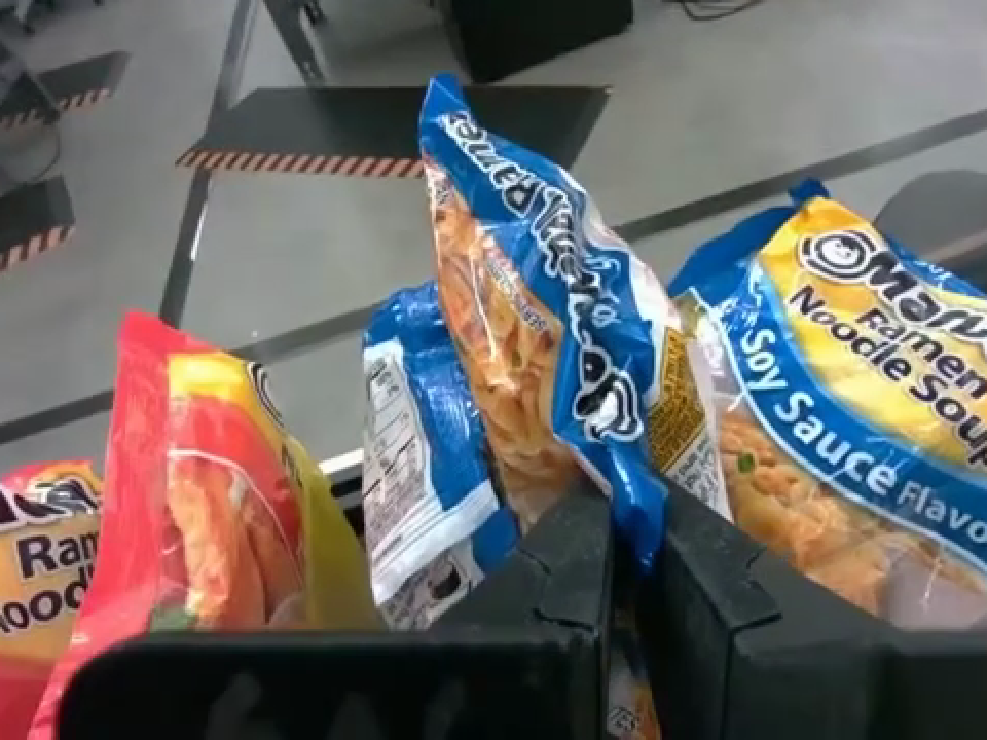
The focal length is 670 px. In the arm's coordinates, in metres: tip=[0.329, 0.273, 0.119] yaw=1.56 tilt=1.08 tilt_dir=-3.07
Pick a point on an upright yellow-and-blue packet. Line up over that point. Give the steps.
Upright yellow-and-blue packet: pixel (535, 352)
Spot straight below the gripper: (620, 492)
Error right in the picture ~ -0.011 m
Error up in the picture ~ 0.018 m
Picture right, in the arm's axes = (cos(yaw), sin(yaw)) = (cos(1.56), sin(1.56)) = (0.011, 1.000)
Picture up, in the arm's axes = (-sin(yaw), cos(yaw)) = (-1.000, 0.011)
Move = error right * picture right + error up * picture up = -0.011 * (0.011, 1.000) + 0.018 * (-1.000, 0.011) = (-0.018, -0.011) m
Target = tip + move = (0.329, 0.273) + (-0.018, -0.011) = (0.311, 0.262) m
Distance to move = sqrt((-0.018)**2 + (-0.011)**2) = 0.021 m
Lined up before the move (within 0.02 m)? 0.021 >= 0.02, so no
